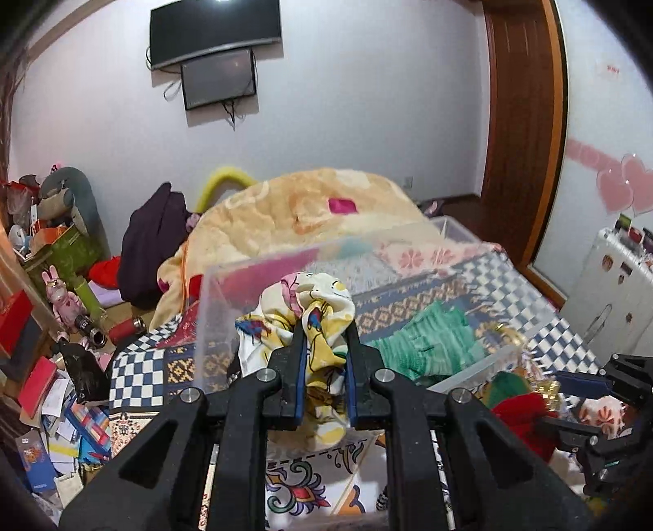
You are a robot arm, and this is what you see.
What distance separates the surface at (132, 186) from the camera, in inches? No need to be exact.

44in

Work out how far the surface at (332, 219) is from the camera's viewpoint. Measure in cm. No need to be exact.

66cm

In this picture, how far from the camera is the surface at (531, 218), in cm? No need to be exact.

149cm

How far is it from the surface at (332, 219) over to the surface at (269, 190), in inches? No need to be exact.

9in

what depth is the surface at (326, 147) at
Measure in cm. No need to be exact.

144cm

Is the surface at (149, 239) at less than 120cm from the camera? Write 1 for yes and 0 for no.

1

